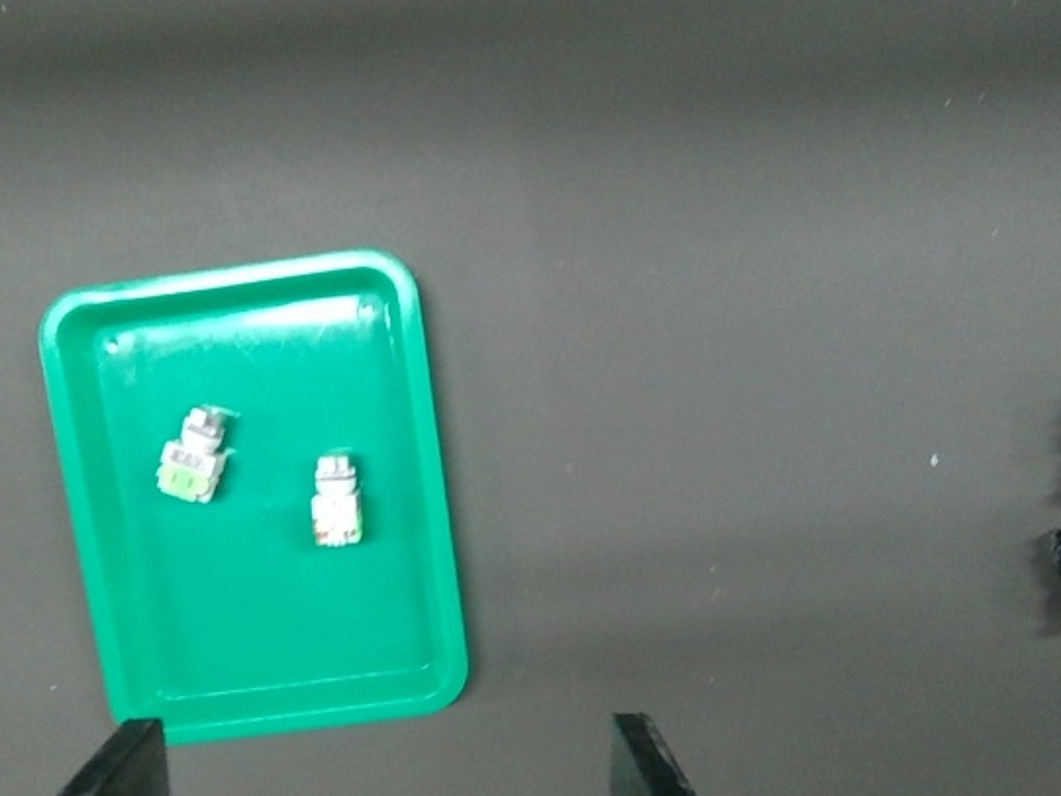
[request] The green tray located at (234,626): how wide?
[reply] 26 centimeters
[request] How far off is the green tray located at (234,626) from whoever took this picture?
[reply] 58 centimeters
